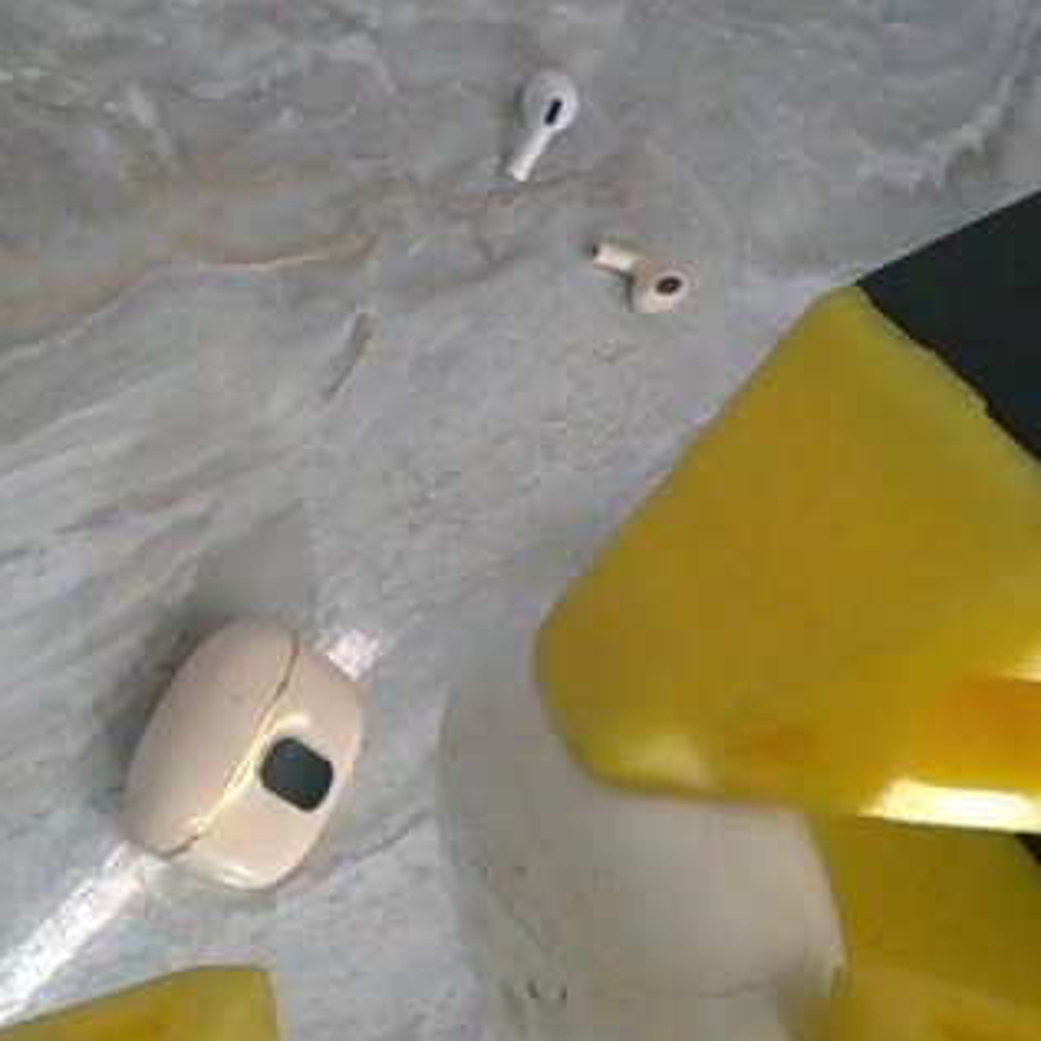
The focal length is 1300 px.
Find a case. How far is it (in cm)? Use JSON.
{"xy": [630, 914], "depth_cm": 9.6}
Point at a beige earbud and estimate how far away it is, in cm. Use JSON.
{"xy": [640, 275], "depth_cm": 37.7}
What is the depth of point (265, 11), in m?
0.299
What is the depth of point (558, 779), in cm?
9.8
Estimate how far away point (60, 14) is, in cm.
26.8
